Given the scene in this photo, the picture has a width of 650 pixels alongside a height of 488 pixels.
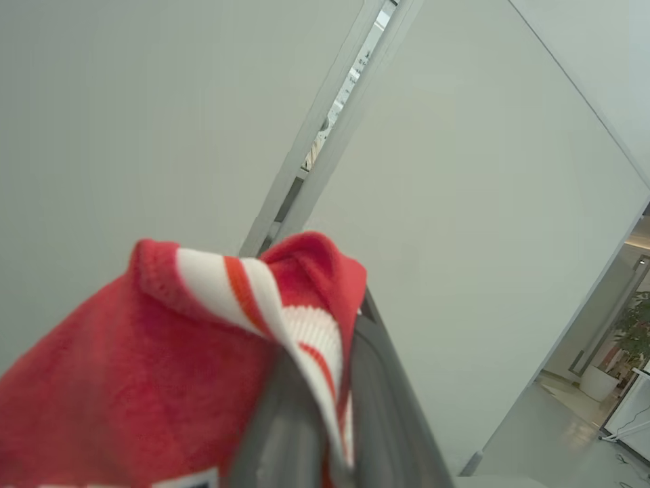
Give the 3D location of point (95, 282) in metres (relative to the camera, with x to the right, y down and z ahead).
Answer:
(-0.374, 0.064, 0.534)

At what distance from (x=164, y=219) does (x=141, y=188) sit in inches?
2.34

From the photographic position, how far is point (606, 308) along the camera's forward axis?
368.9 cm

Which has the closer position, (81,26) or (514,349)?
(81,26)

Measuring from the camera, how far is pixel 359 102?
580 mm

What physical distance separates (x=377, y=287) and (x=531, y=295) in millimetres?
508

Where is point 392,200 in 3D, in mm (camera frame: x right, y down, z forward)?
(136, -86, 669)

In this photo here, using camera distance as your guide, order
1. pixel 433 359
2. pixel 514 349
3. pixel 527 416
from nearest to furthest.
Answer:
pixel 433 359, pixel 514 349, pixel 527 416

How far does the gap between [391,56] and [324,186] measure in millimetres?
251

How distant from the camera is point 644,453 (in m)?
2.438

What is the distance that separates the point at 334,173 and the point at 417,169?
17.7 cm

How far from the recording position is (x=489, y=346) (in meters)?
0.928

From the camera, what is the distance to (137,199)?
1.704ft

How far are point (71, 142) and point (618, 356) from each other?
4.922 meters

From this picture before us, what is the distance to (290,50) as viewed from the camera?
517mm

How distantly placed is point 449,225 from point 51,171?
0.727 meters

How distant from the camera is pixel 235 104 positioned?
0.521 meters

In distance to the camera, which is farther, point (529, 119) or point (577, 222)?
point (577, 222)

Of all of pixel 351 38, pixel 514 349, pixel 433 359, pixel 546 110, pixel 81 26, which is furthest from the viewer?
pixel 514 349

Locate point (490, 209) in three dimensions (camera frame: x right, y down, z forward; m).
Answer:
(0.383, -0.080, 0.762)

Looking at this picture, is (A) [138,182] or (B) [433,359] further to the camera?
(B) [433,359]

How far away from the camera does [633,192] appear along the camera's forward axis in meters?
0.848

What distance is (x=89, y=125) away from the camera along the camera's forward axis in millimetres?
463
